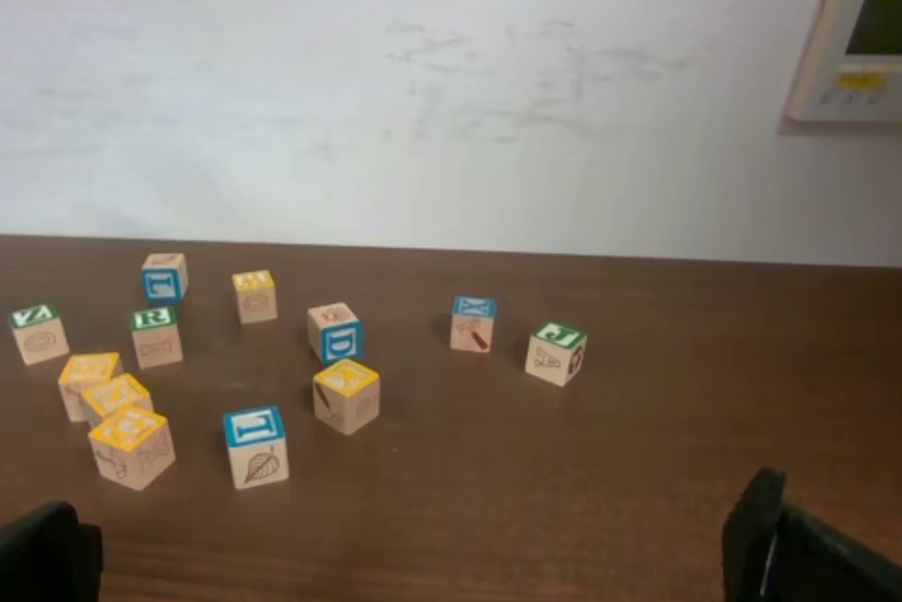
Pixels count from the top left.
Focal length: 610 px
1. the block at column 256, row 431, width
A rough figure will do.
3 centimeters
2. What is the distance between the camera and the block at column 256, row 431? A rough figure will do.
33 centimeters
